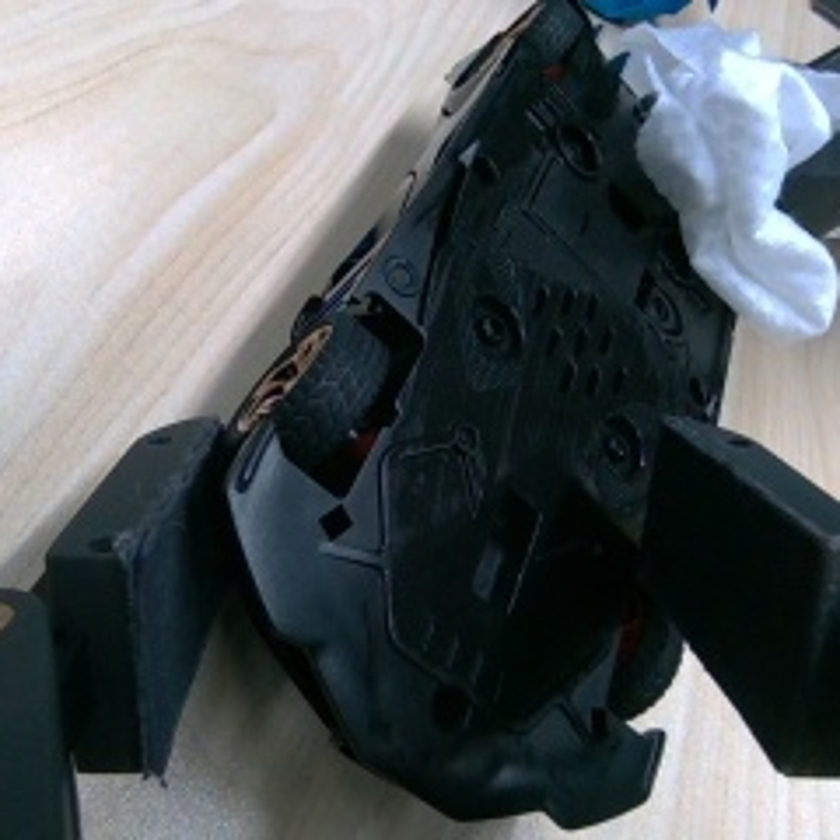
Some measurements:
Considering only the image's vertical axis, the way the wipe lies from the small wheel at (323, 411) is up.
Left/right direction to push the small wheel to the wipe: right.
